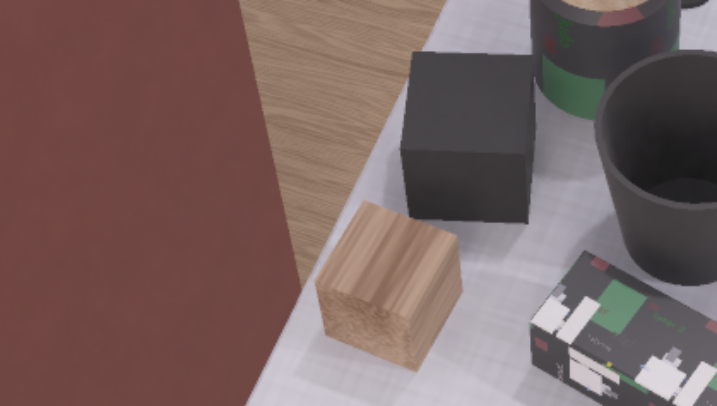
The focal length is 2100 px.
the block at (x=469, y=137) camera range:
90 cm
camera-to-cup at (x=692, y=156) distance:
93 cm
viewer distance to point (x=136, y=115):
147 cm
